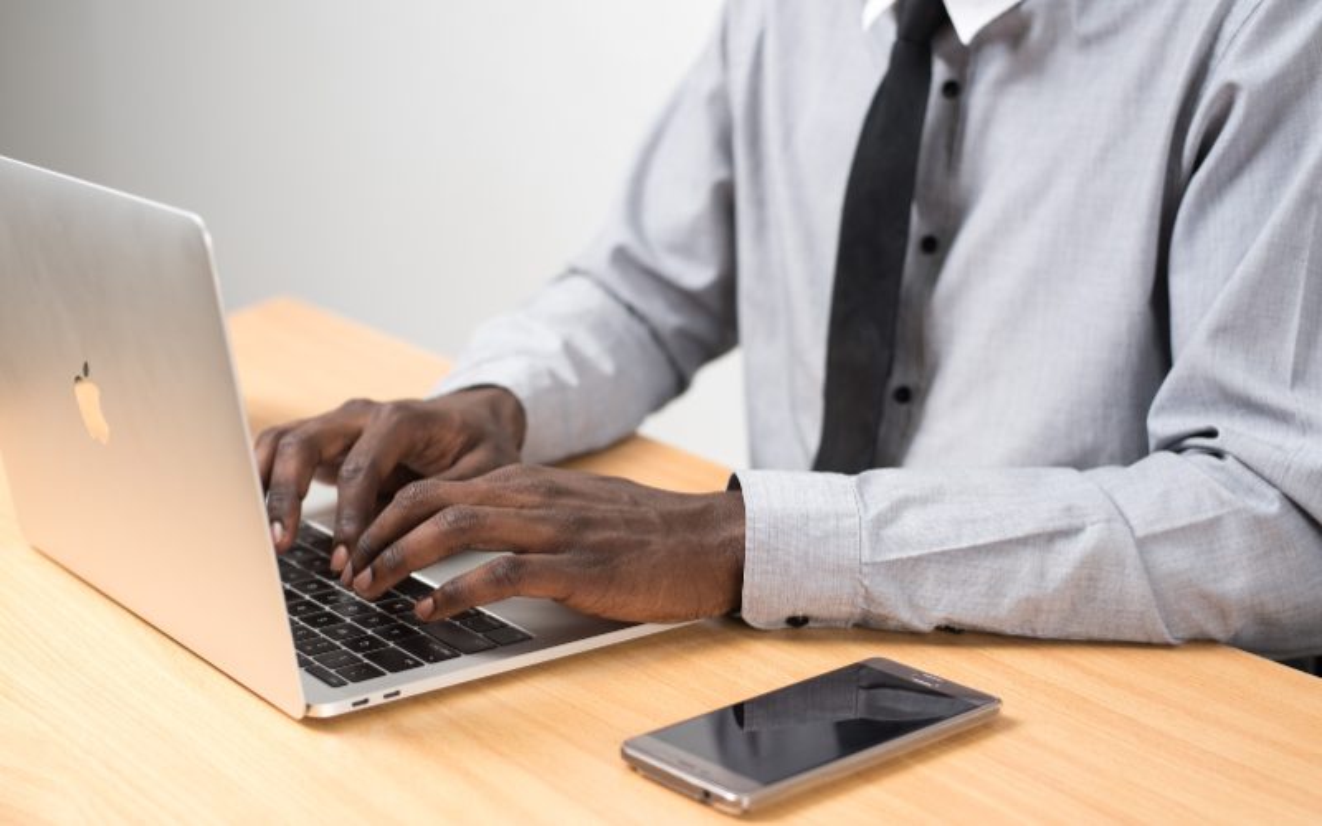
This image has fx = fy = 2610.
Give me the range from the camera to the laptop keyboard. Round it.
1.08 meters
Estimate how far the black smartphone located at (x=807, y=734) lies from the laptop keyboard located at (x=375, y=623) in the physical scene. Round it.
0.20 meters
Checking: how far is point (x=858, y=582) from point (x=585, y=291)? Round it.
0.39 meters
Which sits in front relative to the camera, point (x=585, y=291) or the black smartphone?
the black smartphone
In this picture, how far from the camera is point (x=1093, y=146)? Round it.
1.26 meters
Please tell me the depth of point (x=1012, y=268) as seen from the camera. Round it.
1.28 meters
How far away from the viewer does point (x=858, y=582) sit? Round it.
1.10 meters
